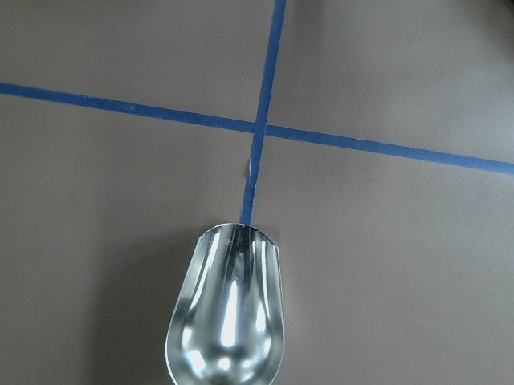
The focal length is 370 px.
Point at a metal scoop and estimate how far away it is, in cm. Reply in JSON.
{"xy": [226, 332], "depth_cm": 31.5}
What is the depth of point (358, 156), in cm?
34.1
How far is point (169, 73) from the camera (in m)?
0.337
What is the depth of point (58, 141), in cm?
33.6
